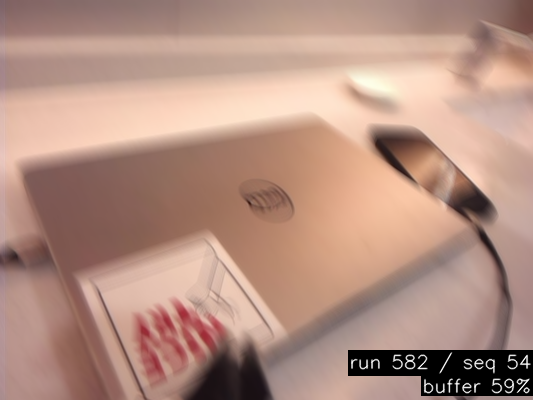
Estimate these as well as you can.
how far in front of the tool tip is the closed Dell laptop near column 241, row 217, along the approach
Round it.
It's 19 cm.
